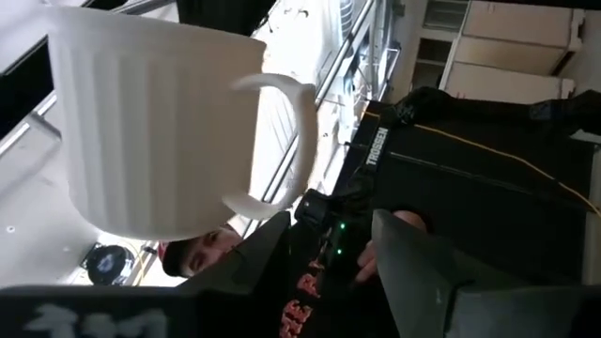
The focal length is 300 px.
The end-effector-frame vertical offset from the gripper line to the handle at pixel (293, 90) comes out to 4.4 centimeters up.
Lining my fingers up with the handle at pixel (293, 90) takes a sideways move of 1.4 centimeters to the left.
The forward offset of the handle at pixel (293, 90) from the gripper's fingertips along the approach axis is 1.9 centimeters.
